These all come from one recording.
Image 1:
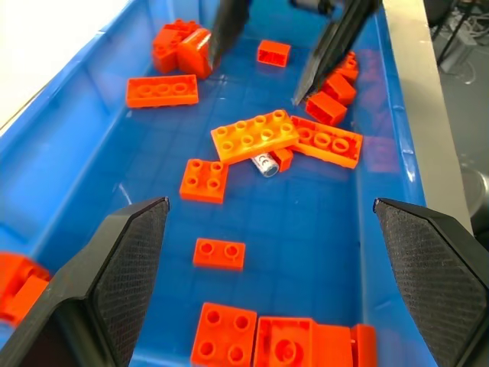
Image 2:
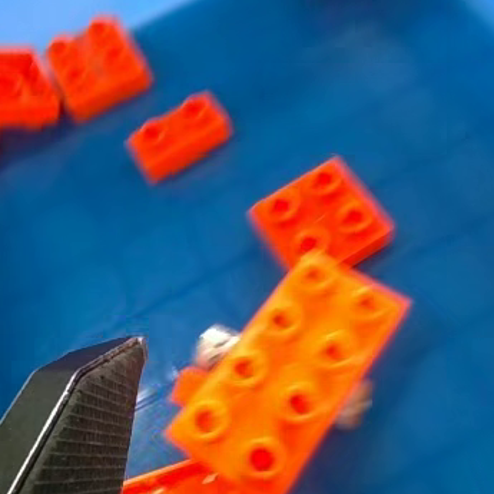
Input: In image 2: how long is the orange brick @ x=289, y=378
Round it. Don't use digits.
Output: Six centimetres.
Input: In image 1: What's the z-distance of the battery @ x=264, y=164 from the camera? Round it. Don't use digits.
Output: Twenty-two centimetres.
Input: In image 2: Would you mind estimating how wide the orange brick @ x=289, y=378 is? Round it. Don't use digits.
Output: Three centimetres.
